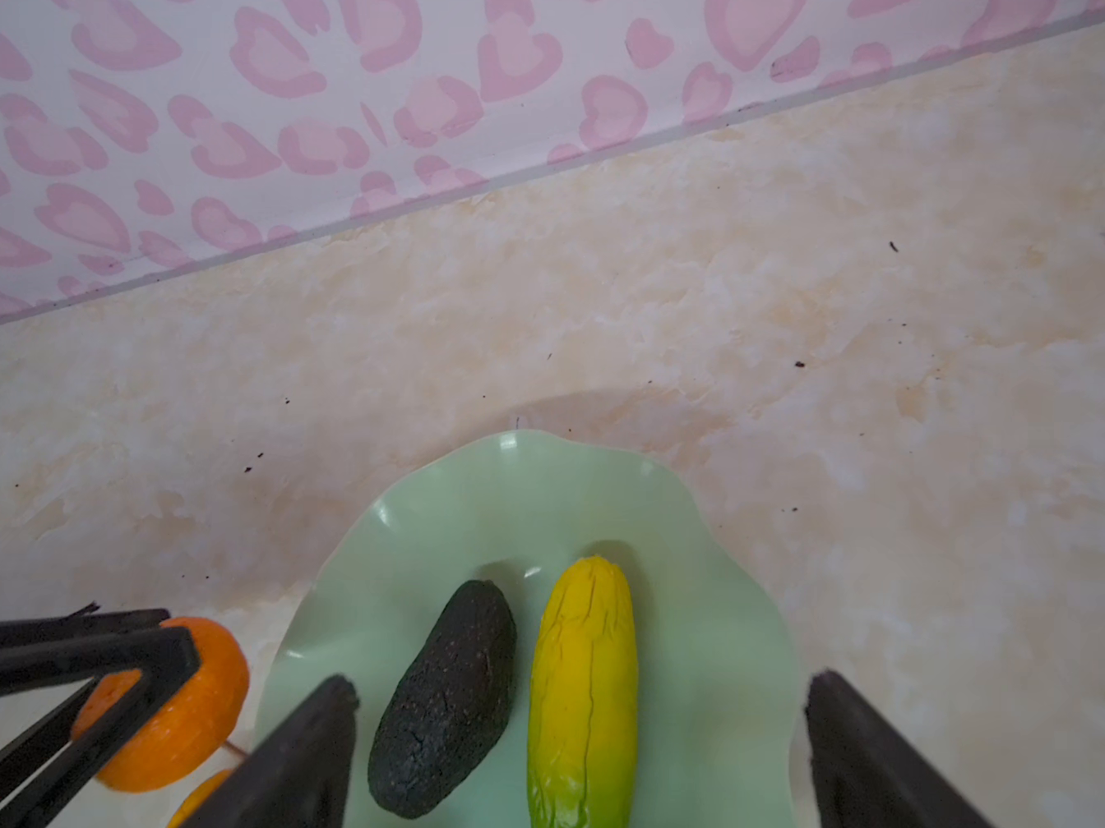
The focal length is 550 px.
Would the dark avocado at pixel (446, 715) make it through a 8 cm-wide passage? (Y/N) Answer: Y
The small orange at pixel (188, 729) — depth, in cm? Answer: 18.2
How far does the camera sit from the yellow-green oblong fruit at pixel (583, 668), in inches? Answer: 8.9
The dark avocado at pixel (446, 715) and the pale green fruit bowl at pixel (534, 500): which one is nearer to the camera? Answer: dark avocado
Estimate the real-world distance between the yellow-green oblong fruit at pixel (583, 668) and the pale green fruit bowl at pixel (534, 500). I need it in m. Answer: 0.077
